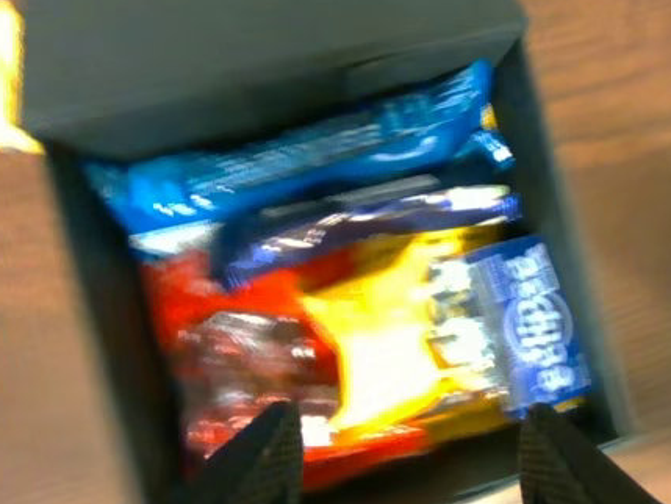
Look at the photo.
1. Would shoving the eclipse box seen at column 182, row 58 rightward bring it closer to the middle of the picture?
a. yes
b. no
a
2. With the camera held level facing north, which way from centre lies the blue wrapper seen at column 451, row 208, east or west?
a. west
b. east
b
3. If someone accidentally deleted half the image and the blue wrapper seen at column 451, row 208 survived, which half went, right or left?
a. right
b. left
b
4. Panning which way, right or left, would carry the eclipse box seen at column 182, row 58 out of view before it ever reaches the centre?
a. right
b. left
a
